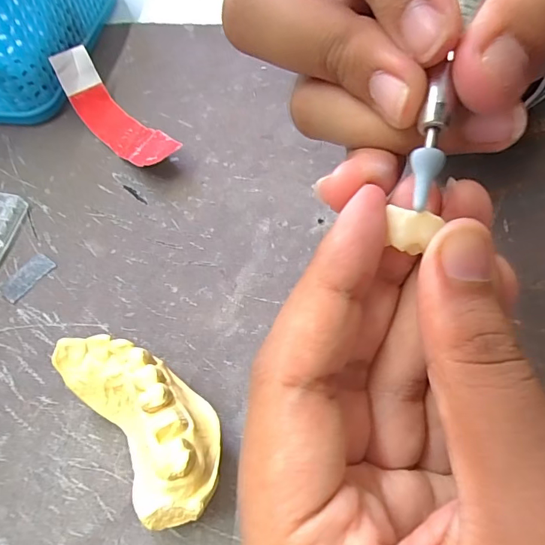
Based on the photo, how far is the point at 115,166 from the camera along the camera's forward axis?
222 mm

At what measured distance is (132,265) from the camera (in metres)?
0.195

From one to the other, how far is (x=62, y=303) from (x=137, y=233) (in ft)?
0.141

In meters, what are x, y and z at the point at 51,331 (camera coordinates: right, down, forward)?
(-0.088, 0.024, 0.182)

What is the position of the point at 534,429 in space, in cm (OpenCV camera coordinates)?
(4.2, 2.5, 7.3)

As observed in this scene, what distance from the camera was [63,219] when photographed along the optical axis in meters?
0.208

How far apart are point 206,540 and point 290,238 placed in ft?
0.385

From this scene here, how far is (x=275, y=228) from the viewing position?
20.1 cm

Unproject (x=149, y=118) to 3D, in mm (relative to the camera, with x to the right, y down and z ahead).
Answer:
(-64, -80, 236)

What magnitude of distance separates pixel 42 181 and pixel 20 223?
2.6cm

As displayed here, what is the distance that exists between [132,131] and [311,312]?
0.183 m

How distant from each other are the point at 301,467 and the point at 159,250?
14.0 centimetres

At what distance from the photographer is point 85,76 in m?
0.232

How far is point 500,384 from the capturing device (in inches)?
3.01

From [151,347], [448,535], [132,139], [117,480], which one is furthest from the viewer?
[132,139]

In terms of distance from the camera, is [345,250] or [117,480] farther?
[117,480]

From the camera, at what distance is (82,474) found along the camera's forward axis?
15.7 cm

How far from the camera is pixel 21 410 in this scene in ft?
0.549

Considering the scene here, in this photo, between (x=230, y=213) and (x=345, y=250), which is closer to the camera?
(x=345, y=250)

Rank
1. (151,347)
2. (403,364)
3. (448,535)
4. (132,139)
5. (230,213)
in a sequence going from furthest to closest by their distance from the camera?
(132,139) → (230,213) → (151,347) → (403,364) → (448,535)

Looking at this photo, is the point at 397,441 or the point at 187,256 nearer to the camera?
the point at 397,441

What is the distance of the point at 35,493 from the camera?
0.507ft

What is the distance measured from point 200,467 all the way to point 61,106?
0.649 ft
